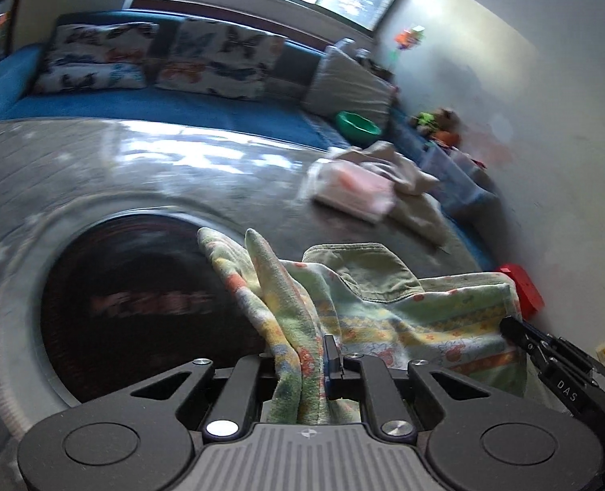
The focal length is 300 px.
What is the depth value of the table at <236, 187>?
40.3 cm
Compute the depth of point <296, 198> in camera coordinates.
44.2 cm
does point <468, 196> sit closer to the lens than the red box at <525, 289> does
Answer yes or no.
No
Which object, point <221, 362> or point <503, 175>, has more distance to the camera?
Point <503, 175>
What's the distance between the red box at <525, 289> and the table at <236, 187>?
135.6 cm
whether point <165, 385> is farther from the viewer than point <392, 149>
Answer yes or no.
No
